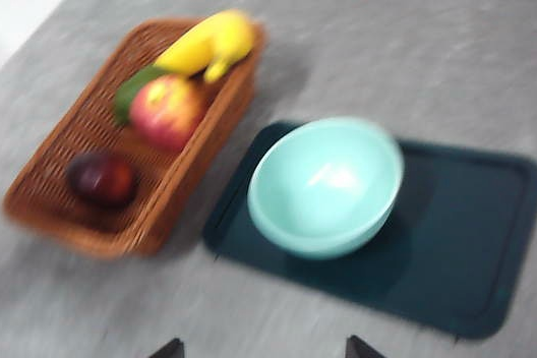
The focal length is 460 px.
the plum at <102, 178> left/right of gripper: left
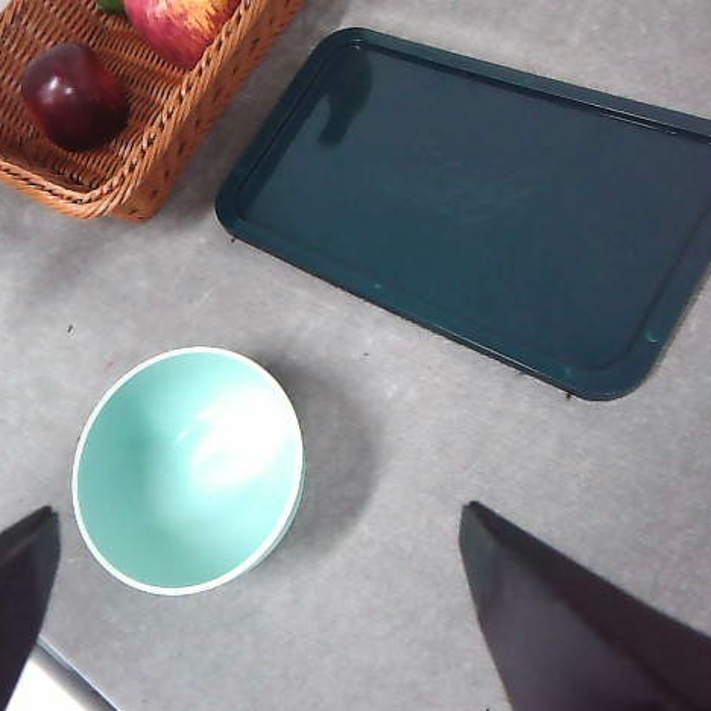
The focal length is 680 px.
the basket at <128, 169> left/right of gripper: left
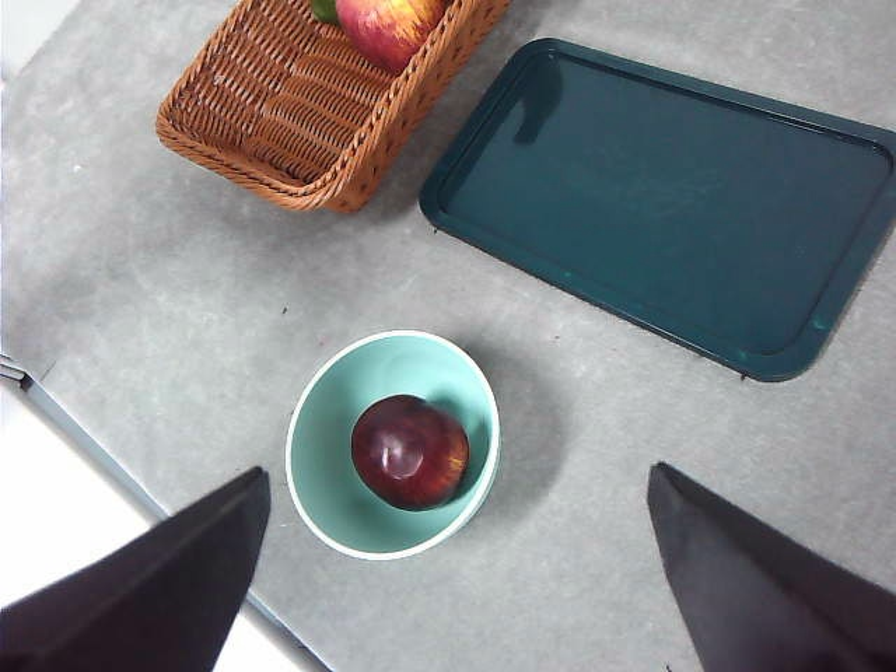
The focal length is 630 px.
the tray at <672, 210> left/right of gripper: right
